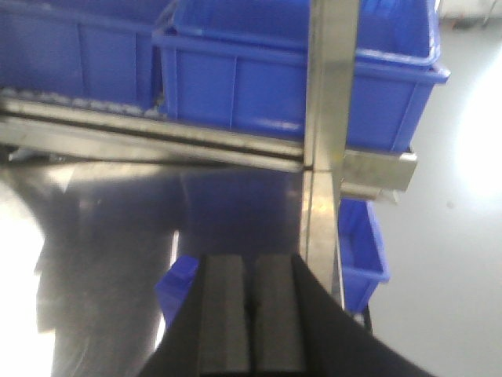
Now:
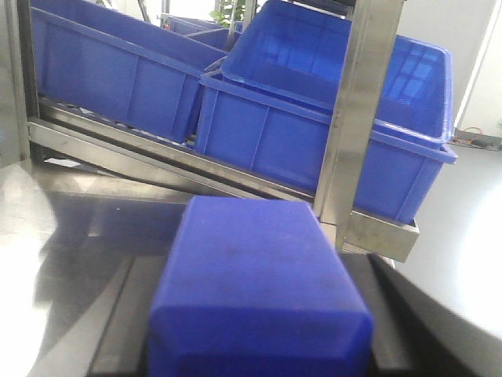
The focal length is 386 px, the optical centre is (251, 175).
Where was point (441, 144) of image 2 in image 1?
[430, 65]
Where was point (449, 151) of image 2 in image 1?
[439, 69]
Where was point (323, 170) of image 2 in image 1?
[308, 117]
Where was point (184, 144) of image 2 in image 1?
[154, 109]
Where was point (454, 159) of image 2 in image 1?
[446, 79]
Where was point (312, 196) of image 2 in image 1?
[301, 145]
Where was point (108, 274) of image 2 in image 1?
[105, 284]
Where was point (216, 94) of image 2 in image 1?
[175, 54]
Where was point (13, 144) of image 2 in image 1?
out of view
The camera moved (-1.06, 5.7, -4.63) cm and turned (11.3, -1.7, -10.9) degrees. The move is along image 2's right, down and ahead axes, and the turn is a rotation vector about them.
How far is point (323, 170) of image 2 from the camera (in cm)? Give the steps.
Match in image 1: (308, 117)
Lens distortion: small
Corrected for the turn = (308, 117) rotated by (-11.3, 1.7, 10.9) degrees = (322, 206)
Parallax in y = 206 - 170 = 36 px
Pixels from centre = 206 - 175 = 31 px
Depth = (focal length · move down - pixels from centre · move ahead) / parallax = (386 · 5.7 - 31 · (-4.63)) / 36 = (2200.2 - (-143.53)) / 36 = 2343.73 / 36 = 65.1 cm
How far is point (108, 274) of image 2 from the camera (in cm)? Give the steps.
Match in image 1: (105, 284)
Lens distortion: small
Corrected for the turn = (105, 284) rotated by (-11.3, 1.7, 10.9) degrees = (82, 338)
Parallax in y = 338 - 274 = 64 px
Pixels from centre = 338 - 175 = 163 px
Depth = (focal length · move down - pixels from centre · move ahead) / parallax = (386 · 5.7 - 163 · (-4.63)) / 64 = (2200.2 - (-754.69)) / 64 = 2954.89 / 64 = 46.2 cm
